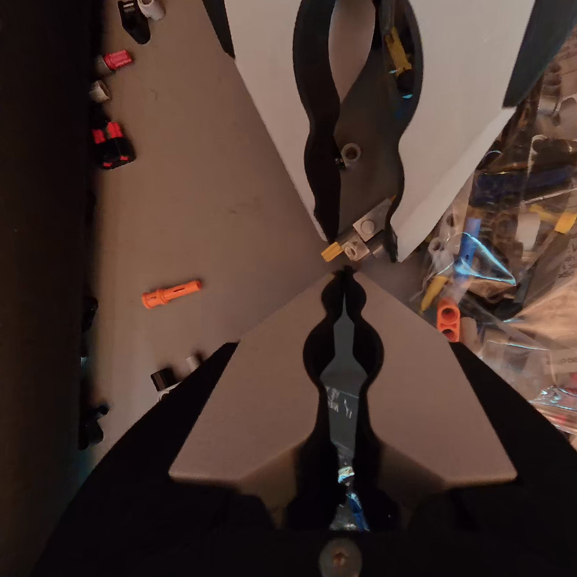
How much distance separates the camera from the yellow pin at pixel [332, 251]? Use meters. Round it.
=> 0.14 meters
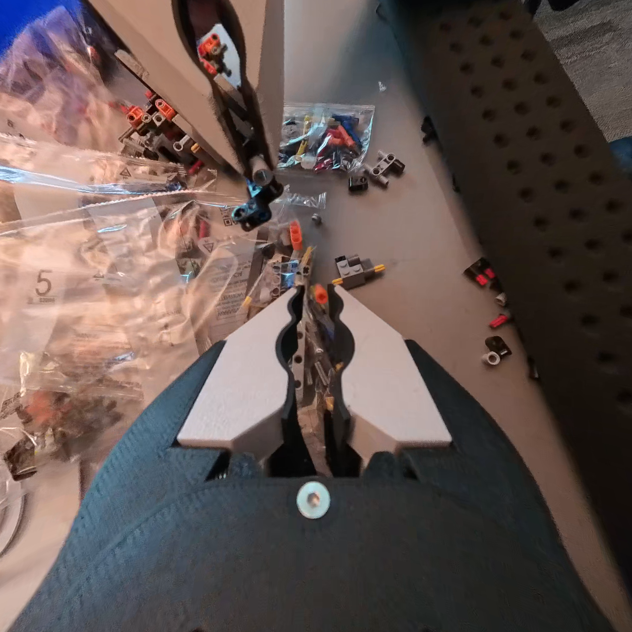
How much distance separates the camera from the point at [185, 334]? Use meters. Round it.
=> 0.19 meters
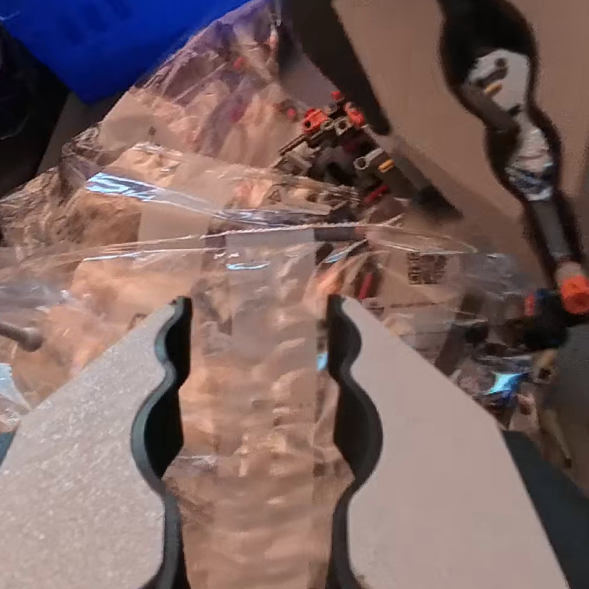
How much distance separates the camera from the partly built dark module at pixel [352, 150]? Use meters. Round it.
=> 0.36 meters
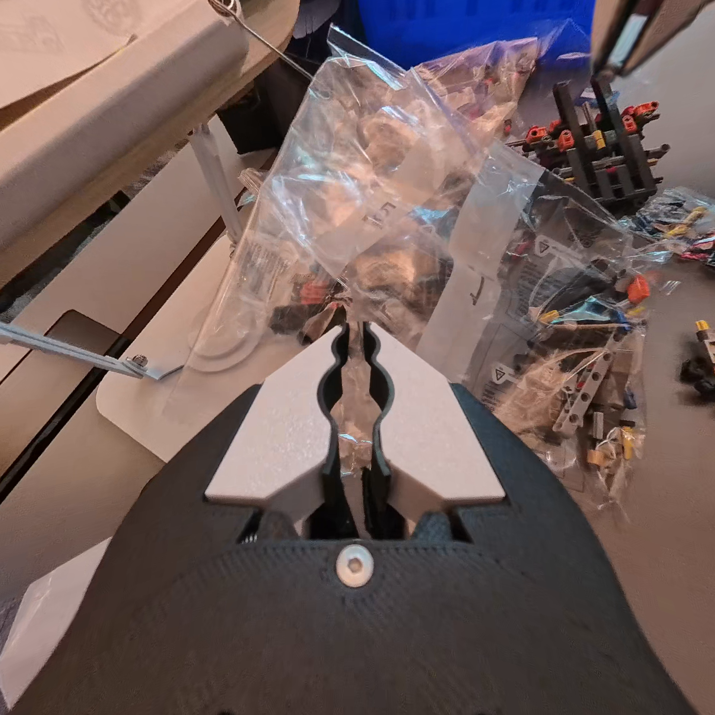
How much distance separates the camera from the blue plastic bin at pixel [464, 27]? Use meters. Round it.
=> 0.35 meters
